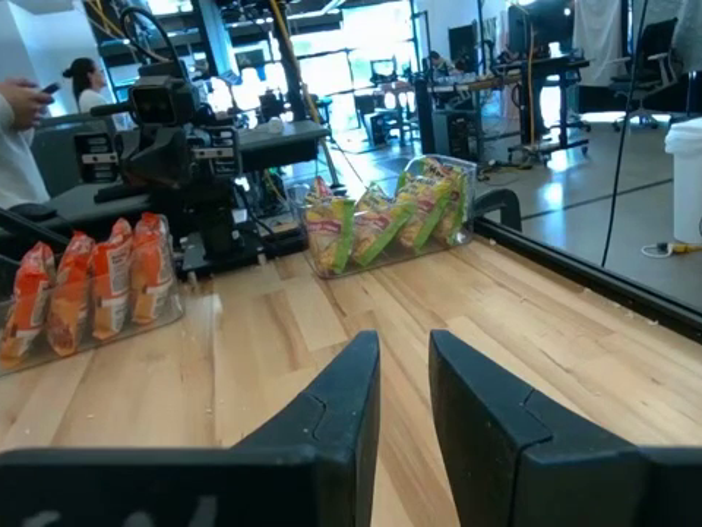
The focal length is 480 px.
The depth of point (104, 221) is 1.05 m.
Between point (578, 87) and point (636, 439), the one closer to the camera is point (636, 439).
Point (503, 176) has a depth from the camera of 4.63 m.
